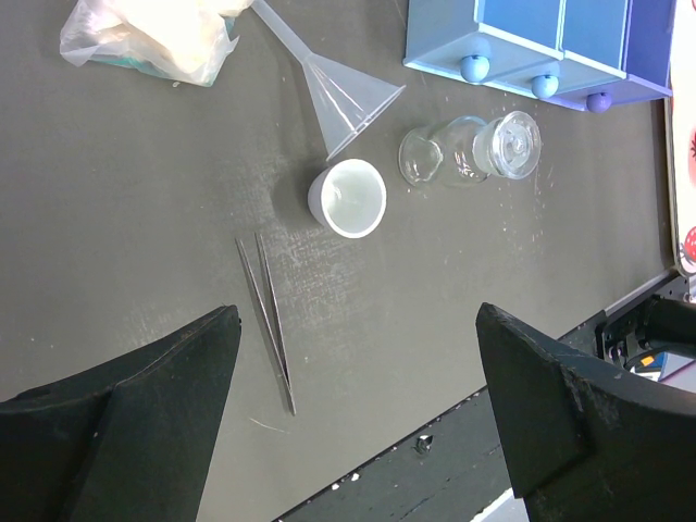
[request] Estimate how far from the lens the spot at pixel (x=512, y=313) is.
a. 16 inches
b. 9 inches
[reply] a
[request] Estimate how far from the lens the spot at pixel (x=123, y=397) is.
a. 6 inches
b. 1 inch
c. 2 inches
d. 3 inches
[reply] d
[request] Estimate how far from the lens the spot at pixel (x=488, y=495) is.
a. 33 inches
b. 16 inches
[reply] b
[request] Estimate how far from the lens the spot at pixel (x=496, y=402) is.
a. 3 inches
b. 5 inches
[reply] b
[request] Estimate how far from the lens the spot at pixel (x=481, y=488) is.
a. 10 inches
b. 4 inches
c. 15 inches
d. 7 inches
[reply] c
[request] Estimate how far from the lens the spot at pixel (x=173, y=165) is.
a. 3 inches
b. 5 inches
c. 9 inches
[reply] c
